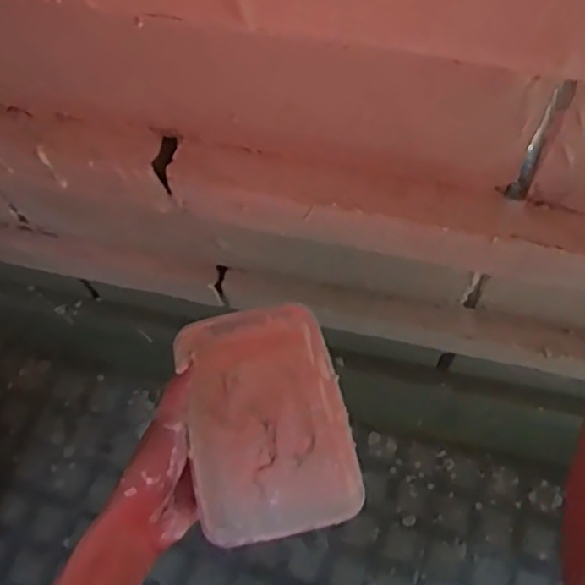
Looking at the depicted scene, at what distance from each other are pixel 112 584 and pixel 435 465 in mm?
1200

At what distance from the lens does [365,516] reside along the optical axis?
150.2 centimetres

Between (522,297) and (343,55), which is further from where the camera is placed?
(522,297)

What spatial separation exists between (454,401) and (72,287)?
893 millimetres

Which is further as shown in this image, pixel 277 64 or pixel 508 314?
pixel 508 314

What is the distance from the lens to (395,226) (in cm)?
58.7

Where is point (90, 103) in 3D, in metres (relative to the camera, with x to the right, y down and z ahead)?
(-0.196, -0.184, 0.620)

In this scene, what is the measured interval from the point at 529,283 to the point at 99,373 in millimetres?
1174

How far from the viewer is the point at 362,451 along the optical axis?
60.53 inches

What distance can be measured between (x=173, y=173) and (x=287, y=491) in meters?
0.31

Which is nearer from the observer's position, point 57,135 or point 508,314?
point 57,135

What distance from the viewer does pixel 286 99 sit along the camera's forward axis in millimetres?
584

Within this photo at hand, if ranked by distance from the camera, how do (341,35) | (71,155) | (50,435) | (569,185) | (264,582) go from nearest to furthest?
(341,35)
(569,185)
(71,155)
(264,582)
(50,435)

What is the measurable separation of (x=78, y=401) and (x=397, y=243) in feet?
4.08

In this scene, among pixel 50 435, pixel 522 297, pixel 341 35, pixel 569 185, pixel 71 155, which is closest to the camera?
pixel 341 35

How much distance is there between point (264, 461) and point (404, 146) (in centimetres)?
29.4

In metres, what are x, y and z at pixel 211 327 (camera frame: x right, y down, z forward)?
(-0.064, 0.028, 0.518)

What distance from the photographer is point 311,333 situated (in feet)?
1.69

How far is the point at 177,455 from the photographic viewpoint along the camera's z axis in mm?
458

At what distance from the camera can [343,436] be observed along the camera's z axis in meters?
0.47

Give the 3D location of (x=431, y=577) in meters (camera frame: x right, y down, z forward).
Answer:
(0.312, 0.632, 1.441)

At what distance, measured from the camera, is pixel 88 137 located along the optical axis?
2.032 ft

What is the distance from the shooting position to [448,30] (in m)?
0.36
